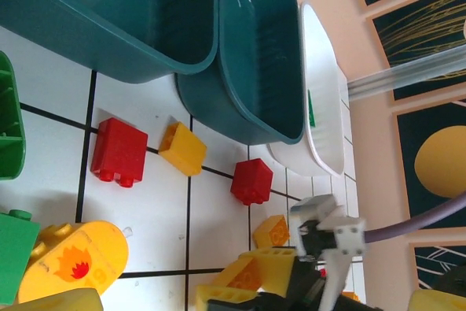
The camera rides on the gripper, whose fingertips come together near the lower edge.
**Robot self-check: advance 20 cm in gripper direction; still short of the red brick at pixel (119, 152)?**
no

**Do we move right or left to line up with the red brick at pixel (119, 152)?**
left

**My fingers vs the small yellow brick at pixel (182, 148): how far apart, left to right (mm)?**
61 mm left

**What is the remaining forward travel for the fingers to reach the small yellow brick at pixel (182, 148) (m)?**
0.19 m

